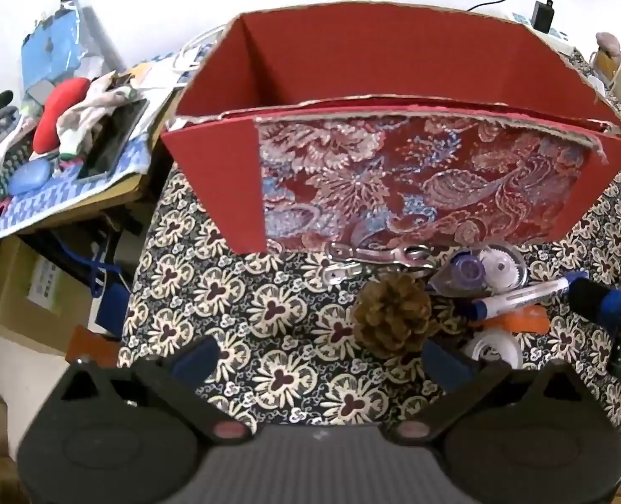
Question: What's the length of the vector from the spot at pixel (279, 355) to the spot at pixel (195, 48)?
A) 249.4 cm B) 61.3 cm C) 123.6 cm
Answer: B)

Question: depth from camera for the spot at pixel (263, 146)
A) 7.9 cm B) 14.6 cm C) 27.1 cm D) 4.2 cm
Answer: B)

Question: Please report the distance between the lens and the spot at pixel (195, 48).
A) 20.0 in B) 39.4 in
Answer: A)

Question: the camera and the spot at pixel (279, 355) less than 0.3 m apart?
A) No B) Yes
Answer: B)

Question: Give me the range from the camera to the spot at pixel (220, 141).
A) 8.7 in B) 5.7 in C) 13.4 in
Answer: B)

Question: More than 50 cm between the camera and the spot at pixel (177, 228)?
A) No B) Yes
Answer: A)

